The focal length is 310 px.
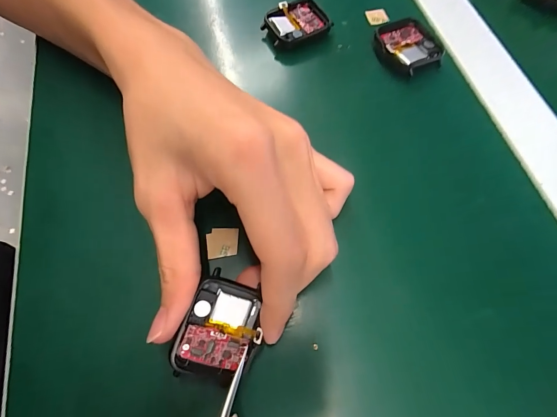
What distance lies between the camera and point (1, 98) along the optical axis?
118.6 centimetres

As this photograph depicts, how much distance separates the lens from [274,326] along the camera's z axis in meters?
0.140

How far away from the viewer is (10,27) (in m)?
1.225

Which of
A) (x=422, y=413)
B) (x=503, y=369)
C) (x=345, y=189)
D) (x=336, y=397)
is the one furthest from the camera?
(x=336, y=397)

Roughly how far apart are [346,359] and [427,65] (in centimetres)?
22.7

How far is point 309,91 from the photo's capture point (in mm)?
245

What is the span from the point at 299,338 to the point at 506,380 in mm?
142

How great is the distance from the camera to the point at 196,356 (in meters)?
0.141

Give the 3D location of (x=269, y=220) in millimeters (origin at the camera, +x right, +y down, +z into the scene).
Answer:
(-4, 5, 119)

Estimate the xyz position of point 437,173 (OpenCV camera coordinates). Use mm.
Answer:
(115, -26, 229)

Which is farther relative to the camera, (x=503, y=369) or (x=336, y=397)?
(x=336, y=397)

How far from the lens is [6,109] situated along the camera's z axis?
1165mm

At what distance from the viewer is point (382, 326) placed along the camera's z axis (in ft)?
0.820

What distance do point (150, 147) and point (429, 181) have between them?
0.192 metres

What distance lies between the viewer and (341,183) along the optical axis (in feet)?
0.548

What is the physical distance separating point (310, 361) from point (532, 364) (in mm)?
148

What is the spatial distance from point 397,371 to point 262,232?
0.613 feet

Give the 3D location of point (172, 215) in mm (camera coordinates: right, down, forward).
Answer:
(-47, 3, 139)

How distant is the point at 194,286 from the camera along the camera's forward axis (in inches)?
5.38

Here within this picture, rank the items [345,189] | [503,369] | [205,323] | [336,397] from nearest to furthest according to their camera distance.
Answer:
1. [205,323]
2. [345,189]
3. [503,369]
4. [336,397]

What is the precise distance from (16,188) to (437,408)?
128.9 cm

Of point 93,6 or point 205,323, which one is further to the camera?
point 93,6
